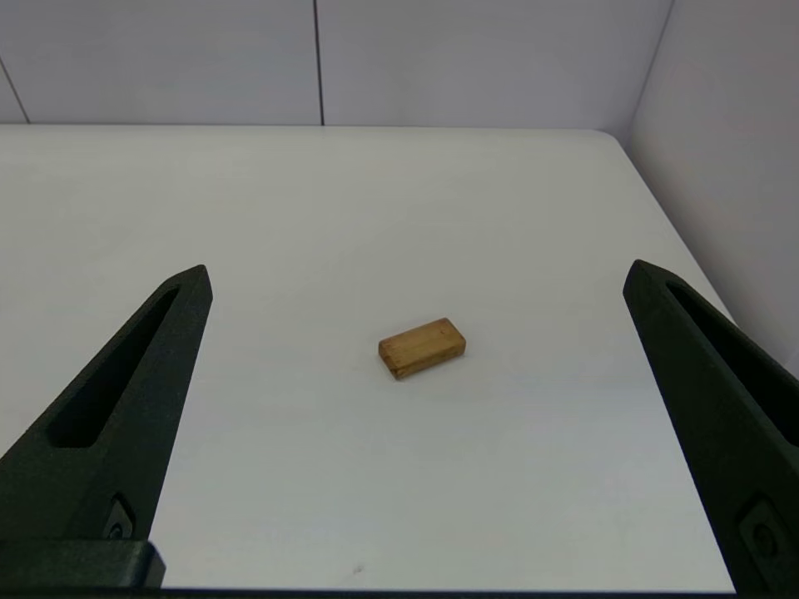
Tell me how long the rectangular block at (423, 347) is, end to end. (in cm) No need to be exact. Return JSON. Answer: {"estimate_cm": 6}
Does the width of the rectangular block at (423, 347) exceed 2 cm? Return JSON. Answer: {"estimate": true}
At what distance from the camera does the rectangular block at (423, 347) appear (cm)? No need to be exact. Return JSON. Answer: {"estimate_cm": 40}
